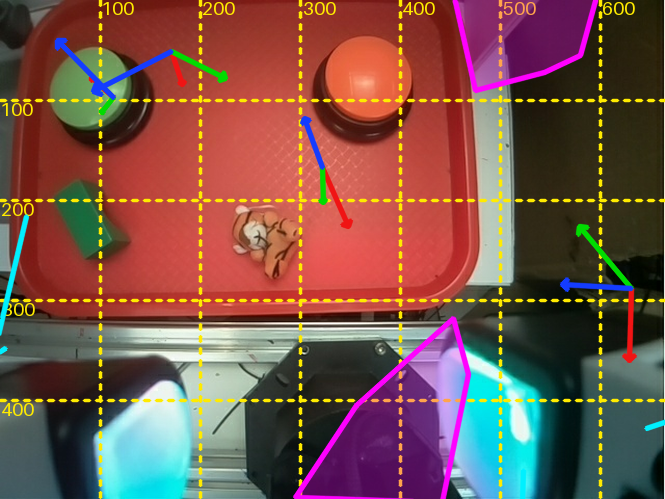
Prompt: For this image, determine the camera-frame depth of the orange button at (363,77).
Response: 26.4 centimeters.

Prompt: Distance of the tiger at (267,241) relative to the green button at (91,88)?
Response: 18.9 centimeters.

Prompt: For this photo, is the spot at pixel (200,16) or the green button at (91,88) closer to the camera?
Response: The green button at (91,88).

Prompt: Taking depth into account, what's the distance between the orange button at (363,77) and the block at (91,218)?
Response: 24.2 centimeters.

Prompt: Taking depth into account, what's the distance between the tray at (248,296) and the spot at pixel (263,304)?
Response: 1.5 centimeters.

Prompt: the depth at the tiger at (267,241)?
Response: 26.7 centimeters.

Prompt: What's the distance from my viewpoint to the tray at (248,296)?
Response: 28.8 centimeters.

